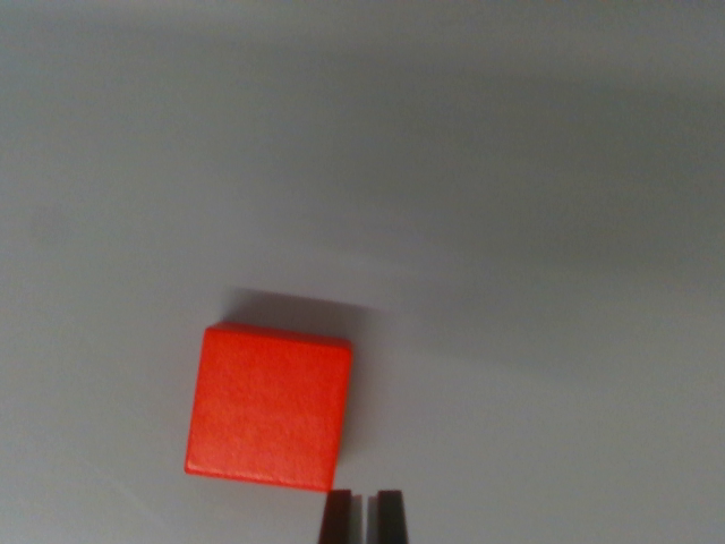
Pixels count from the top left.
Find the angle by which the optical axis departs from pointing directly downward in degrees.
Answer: Roughly 2°.
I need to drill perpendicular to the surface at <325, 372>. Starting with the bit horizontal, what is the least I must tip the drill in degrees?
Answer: Roughly 88°.
